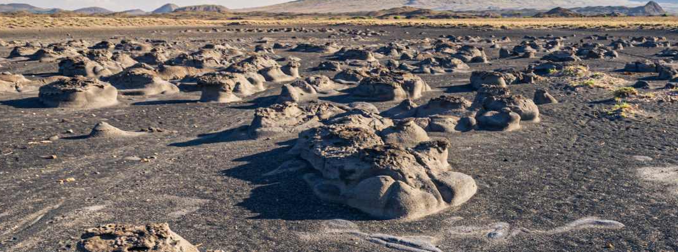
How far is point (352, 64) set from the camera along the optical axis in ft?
81.9

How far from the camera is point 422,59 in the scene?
26079mm

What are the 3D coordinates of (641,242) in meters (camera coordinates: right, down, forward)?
(3.22, 1.24, 5.44)

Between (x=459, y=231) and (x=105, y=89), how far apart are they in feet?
40.3

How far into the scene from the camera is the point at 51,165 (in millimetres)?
9634

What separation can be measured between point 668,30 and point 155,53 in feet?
158

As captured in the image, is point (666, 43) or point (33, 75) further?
point (666, 43)

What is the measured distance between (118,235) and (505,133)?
7962 mm

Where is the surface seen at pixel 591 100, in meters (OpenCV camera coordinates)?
(6.97, -0.70, 14.37)

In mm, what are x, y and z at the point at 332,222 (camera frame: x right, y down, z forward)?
(-46, 1132, 6539)

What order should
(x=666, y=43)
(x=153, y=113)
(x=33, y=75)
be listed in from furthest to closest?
(x=666, y=43)
(x=33, y=75)
(x=153, y=113)

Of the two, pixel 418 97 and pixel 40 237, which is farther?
pixel 418 97

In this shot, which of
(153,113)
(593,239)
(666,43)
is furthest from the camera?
(666,43)

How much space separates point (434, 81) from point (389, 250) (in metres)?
14.7

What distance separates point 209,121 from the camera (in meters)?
13.3

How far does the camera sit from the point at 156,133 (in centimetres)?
1194

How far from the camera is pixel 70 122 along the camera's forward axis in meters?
13.1

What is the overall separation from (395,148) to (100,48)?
30245 millimetres

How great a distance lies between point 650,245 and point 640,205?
1.26 meters

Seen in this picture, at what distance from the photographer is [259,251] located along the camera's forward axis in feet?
19.2

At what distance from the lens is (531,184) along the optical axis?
25.0 ft

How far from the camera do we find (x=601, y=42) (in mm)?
37631

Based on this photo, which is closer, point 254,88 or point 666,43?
point 254,88
